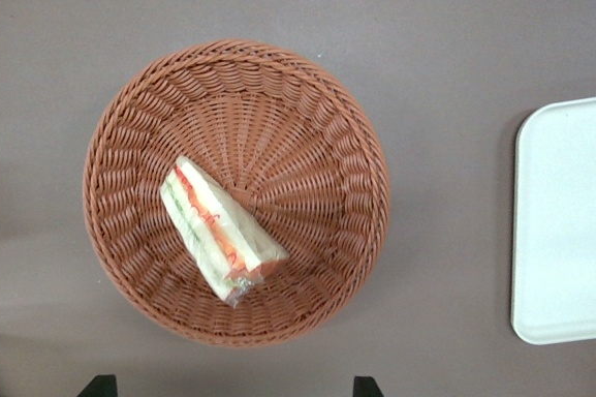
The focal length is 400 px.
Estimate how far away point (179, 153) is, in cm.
40.5
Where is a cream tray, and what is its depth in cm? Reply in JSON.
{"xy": [560, 217], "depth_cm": 42.9}
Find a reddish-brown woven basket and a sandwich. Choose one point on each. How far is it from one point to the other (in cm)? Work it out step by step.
Reddish-brown woven basket: at (348, 134), depth ≈ 36.8 cm
Sandwich: at (219, 227), depth ≈ 34.3 cm
Gap in the image plane ≈ 14.5 cm
Depth gap = 36.8 − 34.3 = 2.5 cm
Distance = √(gap in the image plane² + depth gap²) = √(14.5² + 2.5²) = 14.7 cm
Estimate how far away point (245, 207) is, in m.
0.41
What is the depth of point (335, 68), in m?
0.39
